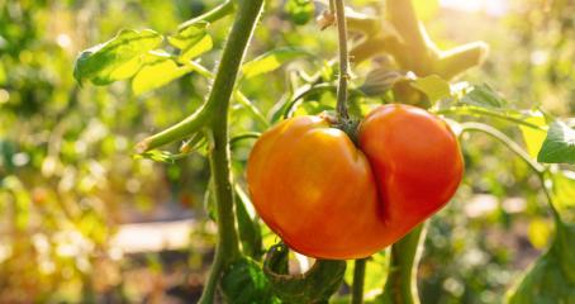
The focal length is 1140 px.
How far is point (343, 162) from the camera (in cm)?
52.0
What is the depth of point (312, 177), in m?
0.515
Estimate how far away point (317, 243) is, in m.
0.520
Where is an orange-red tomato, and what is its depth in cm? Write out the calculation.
Pixel: (353, 181)
Endpoints: (252, 199), (462, 161)
Apparent size = √((462 - 252)² + (199 - 161)²) = 213 px
Actual size ≈ 9.8 cm
Distance = focal length · actual size / apparent size = 1140 · 9.8 / 213 = 52.5 cm
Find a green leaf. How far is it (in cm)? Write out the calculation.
Pixel: (115, 57)
Endpoints: (74, 76), (161, 36)
Apparent size = √((161 - 74)² + (76 - 36)²) = 96 px
Actual size ≈ 5.0 cm
Distance = focal length · actual size / apparent size = 1140 · 5.0 / 96 = 59.4 cm
